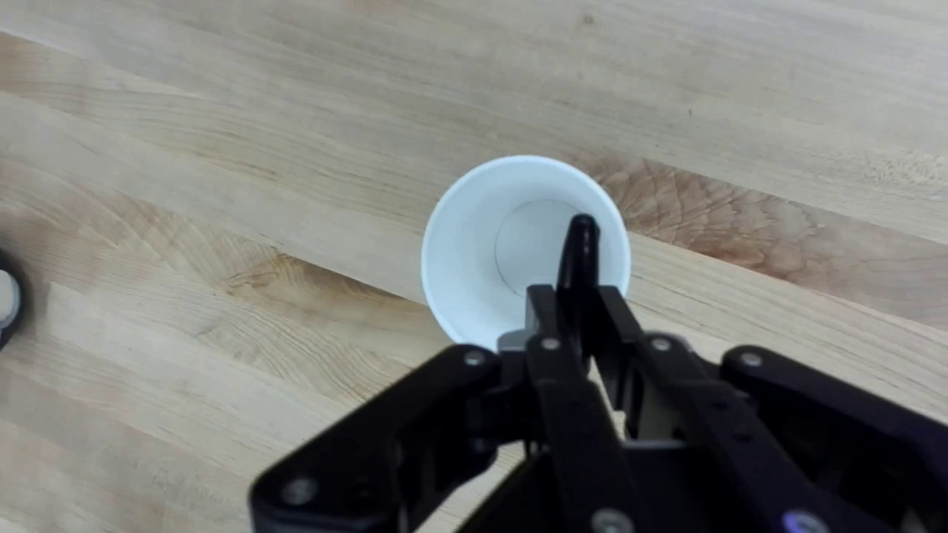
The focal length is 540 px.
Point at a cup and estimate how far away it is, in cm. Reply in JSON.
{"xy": [524, 223], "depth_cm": 32.3}
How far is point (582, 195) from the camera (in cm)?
23.8
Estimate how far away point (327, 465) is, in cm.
8.8
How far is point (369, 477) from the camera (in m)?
0.09
